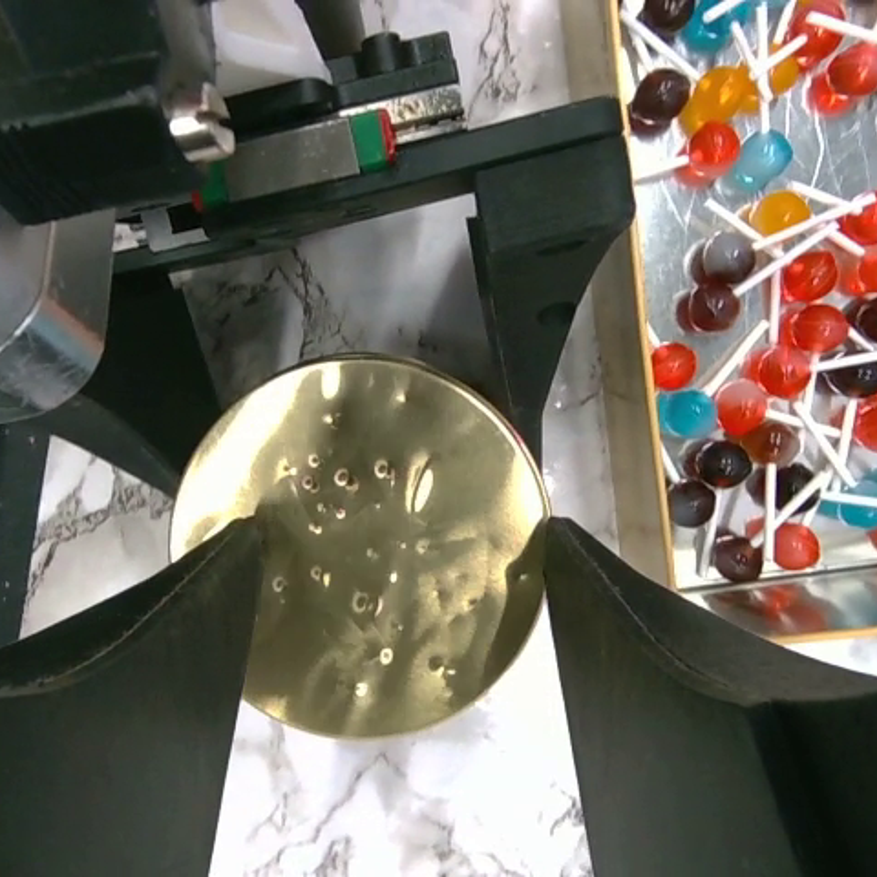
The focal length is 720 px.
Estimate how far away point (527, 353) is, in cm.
15.0
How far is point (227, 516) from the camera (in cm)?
15.1
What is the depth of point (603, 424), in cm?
21.4
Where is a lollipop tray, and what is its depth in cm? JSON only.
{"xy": [854, 592], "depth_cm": 19.7}
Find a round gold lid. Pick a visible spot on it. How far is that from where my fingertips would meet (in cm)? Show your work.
Where the fingertips would meet: pixel (401, 537), depth ≈ 14.9 cm
Round gold lid: pixel (395, 497), depth ≈ 15.0 cm
Forward = object depth - fingertip depth = 15.0 - 14.9 = 0.1 cm
Right of the fingertips ≈ -0.1 cm
Down from the fingertips ≈ -0.8 cm
Total distance = √(forward² + right² + down²) = √(0.1² + (-0.1)² + (-0.8)²) = 0.8 cm
